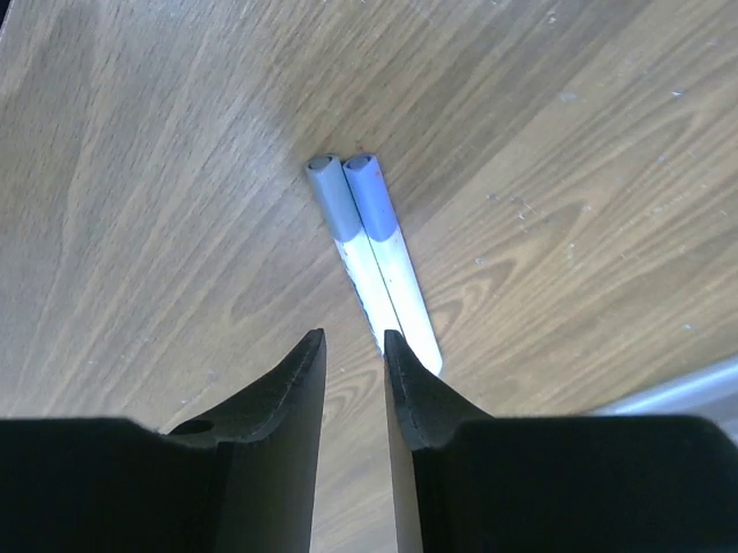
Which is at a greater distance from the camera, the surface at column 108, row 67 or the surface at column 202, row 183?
The surface at column 202, row 183

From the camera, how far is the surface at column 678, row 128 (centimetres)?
Approximately 16.1 cm

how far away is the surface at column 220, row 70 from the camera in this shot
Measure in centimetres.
Approximately 14.0 cm

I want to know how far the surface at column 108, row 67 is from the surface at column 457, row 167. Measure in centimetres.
Approximately 11.8 cm

